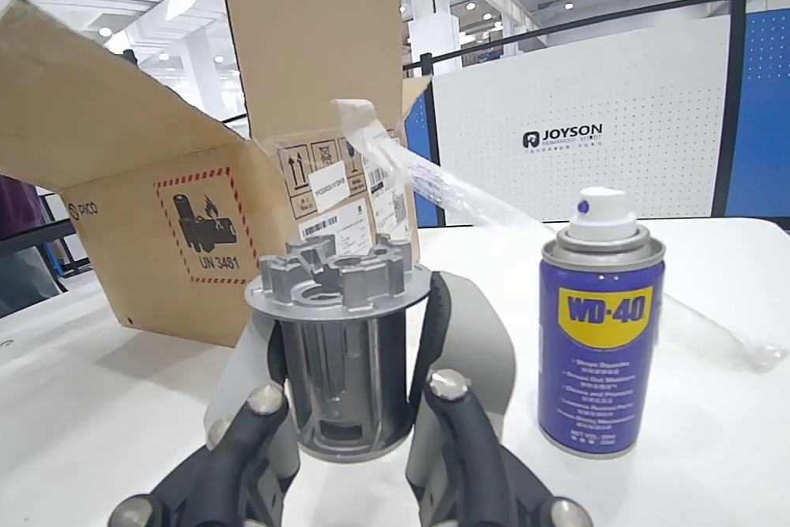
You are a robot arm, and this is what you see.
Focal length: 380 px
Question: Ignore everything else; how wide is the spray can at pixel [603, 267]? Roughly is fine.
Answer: ~4 centimetres

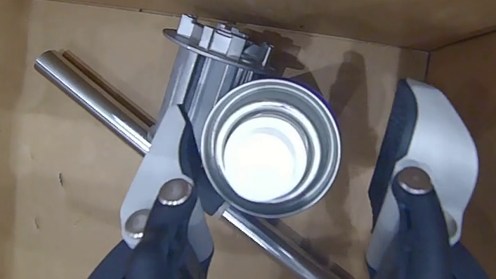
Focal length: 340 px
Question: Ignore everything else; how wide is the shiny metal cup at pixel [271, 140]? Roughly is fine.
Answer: ~4 centimetres

